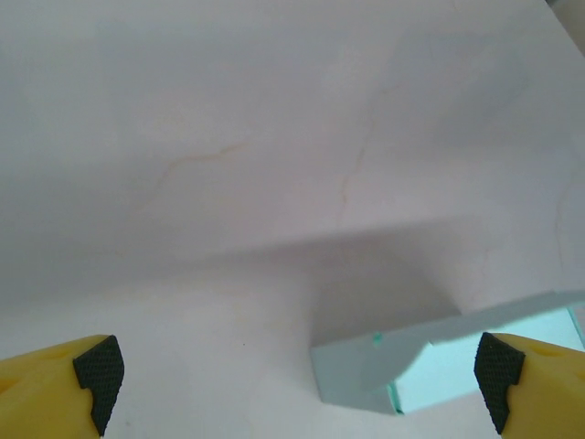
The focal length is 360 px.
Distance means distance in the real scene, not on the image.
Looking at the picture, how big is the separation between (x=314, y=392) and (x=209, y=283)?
11.4 centimetres

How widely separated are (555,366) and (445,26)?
0.56m

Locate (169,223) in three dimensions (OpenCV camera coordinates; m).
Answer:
(-0.097, 0.004, 0.283)

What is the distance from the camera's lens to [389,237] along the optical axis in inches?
13.48

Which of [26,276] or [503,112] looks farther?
[503,112]

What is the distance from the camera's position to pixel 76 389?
0.254 ft

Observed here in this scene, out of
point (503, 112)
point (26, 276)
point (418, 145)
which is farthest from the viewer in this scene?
point (503, 112)

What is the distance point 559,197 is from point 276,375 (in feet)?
1.36

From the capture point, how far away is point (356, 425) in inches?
10.52

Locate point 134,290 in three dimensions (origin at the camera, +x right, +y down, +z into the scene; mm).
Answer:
(-114, 51, 258)

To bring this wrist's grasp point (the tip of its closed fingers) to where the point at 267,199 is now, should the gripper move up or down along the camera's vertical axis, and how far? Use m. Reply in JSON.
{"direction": "up", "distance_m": 0.052}

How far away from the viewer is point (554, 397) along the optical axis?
6.8 cm

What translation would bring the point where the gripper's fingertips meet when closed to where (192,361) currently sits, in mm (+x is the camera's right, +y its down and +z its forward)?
(-72, 65, 158)

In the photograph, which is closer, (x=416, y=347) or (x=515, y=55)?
(x=416, y=347)

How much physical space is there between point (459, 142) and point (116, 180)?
0.37 meters

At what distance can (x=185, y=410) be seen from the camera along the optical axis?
238 mm

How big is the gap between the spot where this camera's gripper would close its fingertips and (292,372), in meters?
0.19

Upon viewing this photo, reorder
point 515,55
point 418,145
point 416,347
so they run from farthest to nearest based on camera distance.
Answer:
1. point 515,55
2. point 418,145
3. point 416,347

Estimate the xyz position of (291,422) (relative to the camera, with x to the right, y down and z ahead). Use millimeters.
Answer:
(-1, 145, 255)

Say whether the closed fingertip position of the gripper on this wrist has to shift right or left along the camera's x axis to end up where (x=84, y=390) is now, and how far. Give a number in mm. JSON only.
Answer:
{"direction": "left", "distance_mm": 49}

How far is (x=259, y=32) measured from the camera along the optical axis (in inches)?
15.52

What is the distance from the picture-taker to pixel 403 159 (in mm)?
387

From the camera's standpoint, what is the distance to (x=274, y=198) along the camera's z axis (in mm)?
321

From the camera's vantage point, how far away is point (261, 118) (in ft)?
1.15

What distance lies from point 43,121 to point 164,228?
5.13 inches

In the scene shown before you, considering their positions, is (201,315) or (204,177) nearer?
(201,315)

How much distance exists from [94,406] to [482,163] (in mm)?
449
